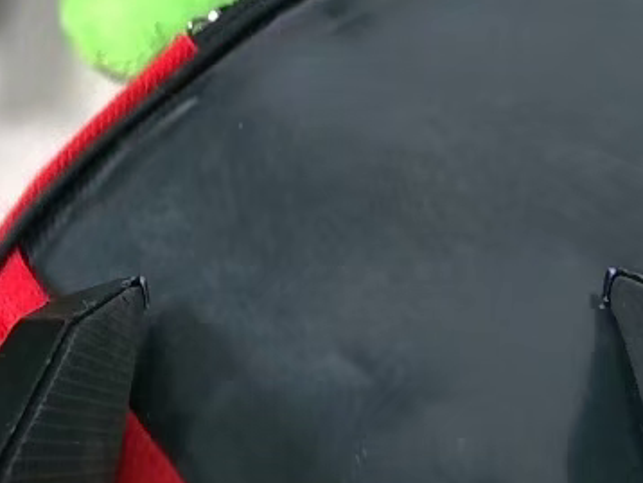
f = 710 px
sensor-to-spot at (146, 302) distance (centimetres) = 10
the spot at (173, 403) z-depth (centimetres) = 10
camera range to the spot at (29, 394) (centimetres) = 7
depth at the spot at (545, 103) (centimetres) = 13
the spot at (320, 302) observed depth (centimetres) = 11
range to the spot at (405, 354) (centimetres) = 11
